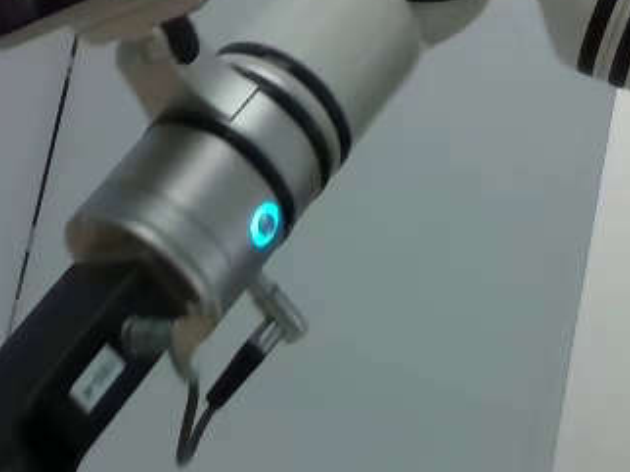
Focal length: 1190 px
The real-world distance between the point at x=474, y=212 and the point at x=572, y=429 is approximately 72.4 inches.
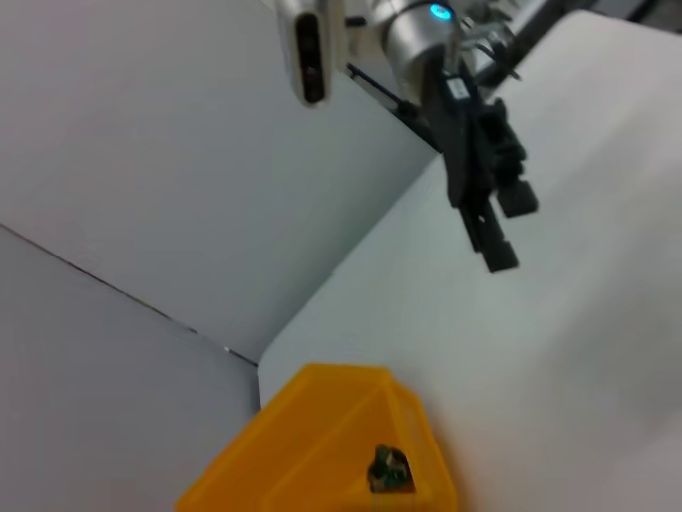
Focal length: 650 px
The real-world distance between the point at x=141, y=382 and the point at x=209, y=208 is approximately 9.4 inches.
